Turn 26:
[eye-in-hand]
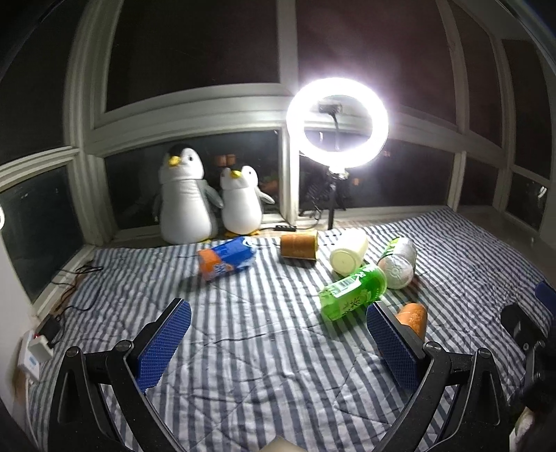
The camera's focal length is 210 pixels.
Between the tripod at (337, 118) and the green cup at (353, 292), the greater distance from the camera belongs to the tripod.
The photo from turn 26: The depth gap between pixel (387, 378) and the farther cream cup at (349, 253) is 205 millimetres.
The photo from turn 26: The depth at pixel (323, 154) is 571 millimetres.
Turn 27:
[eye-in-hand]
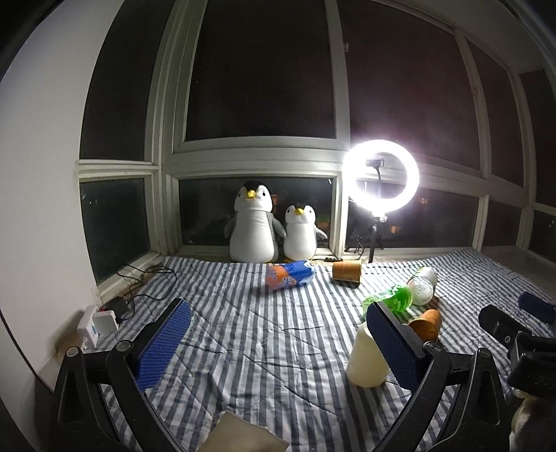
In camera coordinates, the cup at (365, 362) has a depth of 256 millimetres.
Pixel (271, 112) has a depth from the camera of 727 millimetres.
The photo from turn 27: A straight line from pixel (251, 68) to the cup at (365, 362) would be 992 millimetres long.
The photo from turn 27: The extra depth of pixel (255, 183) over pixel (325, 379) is 449 millimetres.
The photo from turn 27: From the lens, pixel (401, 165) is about 721 millimetres away.
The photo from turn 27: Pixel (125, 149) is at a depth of 573 millimetres.
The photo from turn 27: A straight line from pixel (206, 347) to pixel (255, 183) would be 554 millimetres long.
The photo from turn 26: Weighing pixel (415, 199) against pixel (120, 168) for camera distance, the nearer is pixel (120, 168).
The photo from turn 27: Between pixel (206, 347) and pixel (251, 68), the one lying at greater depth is pixel (251, 68).
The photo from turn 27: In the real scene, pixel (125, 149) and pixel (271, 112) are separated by 567 millimetres, point to point.
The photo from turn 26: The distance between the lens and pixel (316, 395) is 221 millimetres.
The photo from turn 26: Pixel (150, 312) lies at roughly 348 millimetres from the camera.
